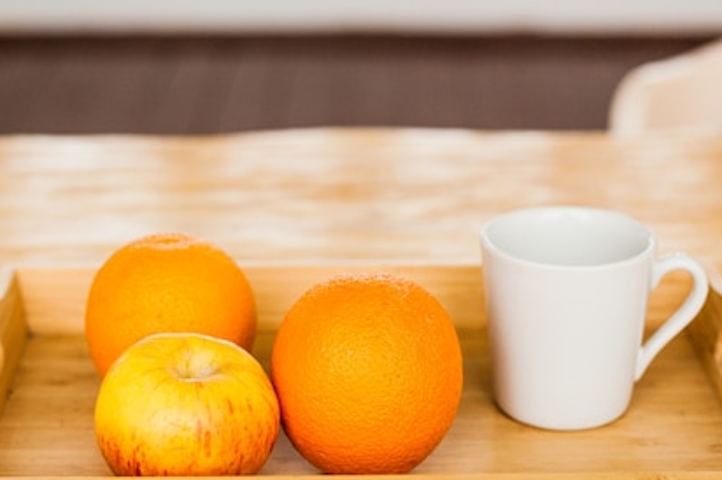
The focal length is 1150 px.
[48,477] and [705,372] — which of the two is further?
[705,372]

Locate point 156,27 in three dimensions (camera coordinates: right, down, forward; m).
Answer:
(-0.68, -0.71, 3.87)

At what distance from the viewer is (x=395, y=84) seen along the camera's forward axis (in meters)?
3.55

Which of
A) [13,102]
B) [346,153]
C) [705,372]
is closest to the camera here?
[705,372]

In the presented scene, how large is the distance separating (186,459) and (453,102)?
2915 mm

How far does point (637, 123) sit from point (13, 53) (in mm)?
2915

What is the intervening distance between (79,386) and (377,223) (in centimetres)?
36

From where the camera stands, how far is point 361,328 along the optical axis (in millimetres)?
611

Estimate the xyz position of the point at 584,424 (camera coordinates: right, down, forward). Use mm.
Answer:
(136, 113, 701)

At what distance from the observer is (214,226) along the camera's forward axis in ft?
3.41

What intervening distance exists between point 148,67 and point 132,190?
2695mm

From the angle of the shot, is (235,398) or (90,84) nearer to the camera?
(235,398)

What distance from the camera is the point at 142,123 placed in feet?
10.9

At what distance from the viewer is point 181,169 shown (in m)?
1.17

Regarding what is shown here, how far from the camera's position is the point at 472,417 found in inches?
28.2

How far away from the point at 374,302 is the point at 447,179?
531 millimetres

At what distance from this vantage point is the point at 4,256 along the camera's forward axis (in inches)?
38.7

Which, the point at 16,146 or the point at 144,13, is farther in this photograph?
the point at 144,13

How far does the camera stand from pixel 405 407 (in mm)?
610

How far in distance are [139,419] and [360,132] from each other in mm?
699

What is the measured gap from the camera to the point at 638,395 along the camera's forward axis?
0.75 m

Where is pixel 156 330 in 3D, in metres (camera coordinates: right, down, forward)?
(-0.12, 0.05, 0.68)

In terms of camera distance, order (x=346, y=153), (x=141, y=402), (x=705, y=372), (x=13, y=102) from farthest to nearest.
(x=13, y=102), (x=346, y=153), (x=705, y=372), (x=141, y=402)
